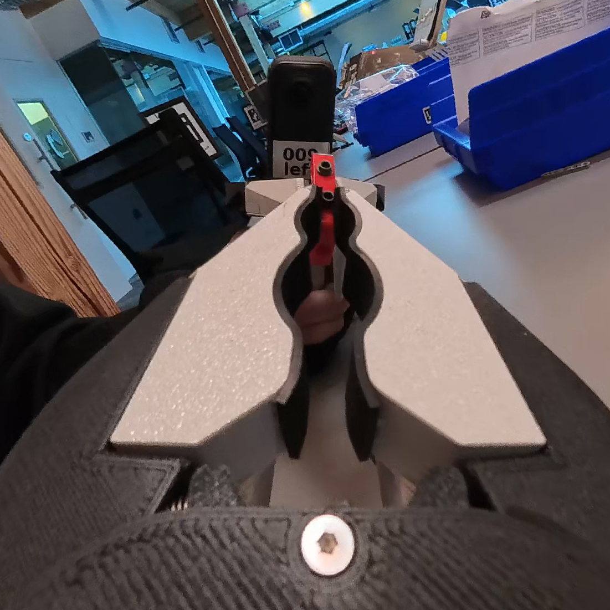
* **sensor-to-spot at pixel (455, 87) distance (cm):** 47.2
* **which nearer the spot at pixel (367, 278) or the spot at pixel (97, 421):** spot at pixel (97, 421)
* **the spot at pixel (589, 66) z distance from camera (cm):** 33.0
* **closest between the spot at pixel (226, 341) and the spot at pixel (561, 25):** spot at pixel (226, 341)
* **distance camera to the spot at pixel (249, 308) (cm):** 8.9
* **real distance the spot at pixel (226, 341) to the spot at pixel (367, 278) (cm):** 3.4
